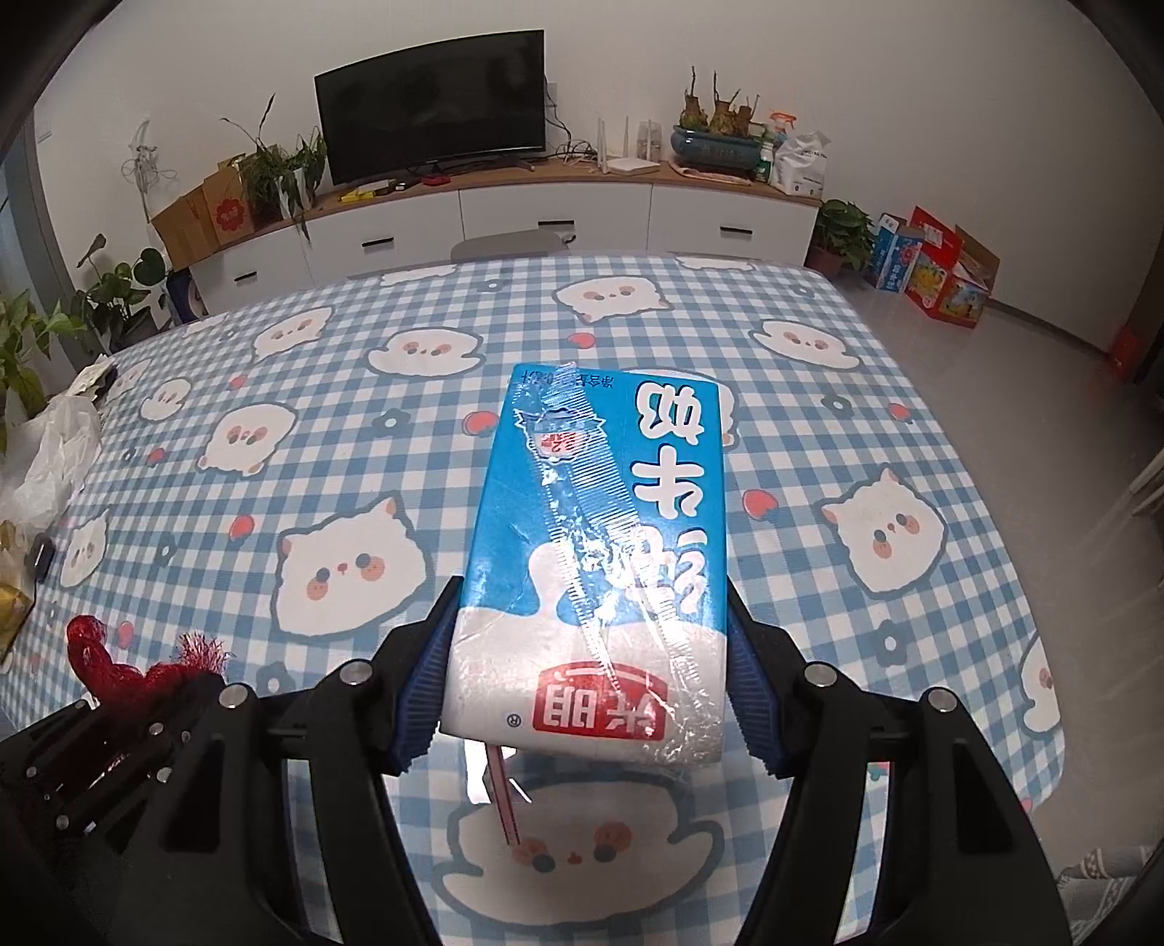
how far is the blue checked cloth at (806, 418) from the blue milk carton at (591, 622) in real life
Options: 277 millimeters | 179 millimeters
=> 277 millimeters
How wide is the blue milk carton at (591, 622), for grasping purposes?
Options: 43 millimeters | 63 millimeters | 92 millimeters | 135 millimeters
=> 63 millimeters
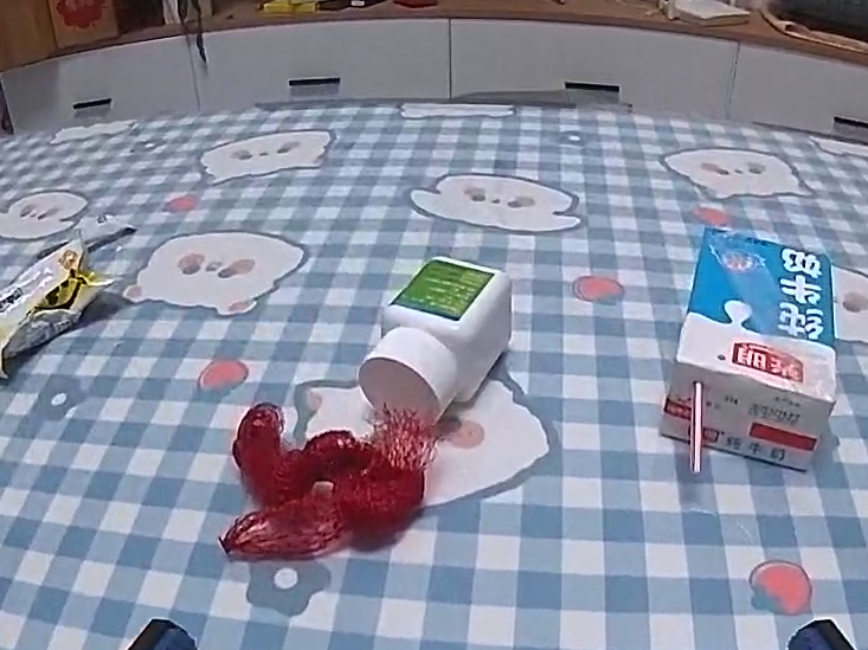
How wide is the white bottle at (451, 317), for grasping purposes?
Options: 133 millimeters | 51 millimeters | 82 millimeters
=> 51 millimeters
